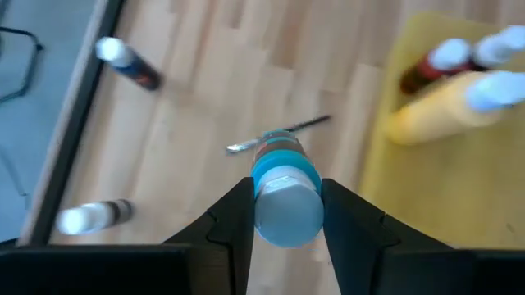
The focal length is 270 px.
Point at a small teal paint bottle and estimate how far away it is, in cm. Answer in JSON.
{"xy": [287, 179], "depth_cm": 9.7}
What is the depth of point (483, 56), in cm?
29.4
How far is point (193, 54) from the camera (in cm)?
39.2
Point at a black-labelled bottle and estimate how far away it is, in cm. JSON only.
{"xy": [116, 52], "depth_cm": 29.3}
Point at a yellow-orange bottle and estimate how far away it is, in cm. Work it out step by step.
Position in the image: (463, 106)
Opposite edges: (449, 80), (463, 131)
Apparent size = √((463 - 449)² + (131 - 80)²) = 53 px
Physical size ≈ 4.8 cm
Depth = focal length · physical size / apparent size = 270 · 4.8 / 53 = 24.5 cm
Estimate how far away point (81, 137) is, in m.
0.385
